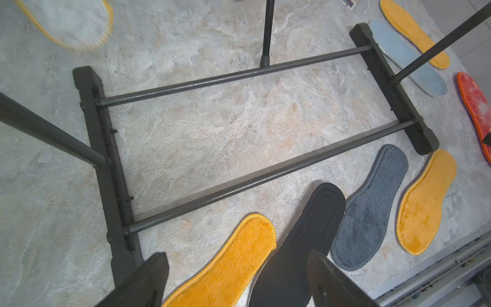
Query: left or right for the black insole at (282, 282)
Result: right
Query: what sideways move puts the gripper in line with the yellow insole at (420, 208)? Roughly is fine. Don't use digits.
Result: three hundred forty-five millimetres right
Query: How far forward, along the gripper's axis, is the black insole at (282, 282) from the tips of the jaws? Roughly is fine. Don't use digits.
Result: eighty-three millimetres
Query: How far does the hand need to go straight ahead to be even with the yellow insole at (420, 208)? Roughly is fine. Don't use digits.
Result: one hundred eighty-nine millimetres
